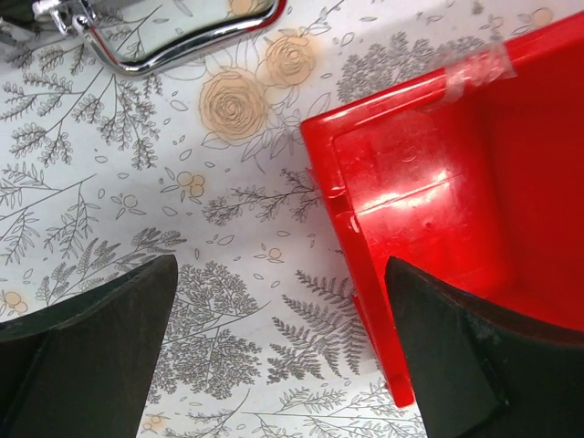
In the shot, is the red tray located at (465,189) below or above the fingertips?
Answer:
Above.
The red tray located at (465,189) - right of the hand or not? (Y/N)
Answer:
Y.
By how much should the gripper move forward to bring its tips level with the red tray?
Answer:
7.5 centimeters.
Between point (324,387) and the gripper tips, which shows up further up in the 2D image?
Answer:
The gripper tips.
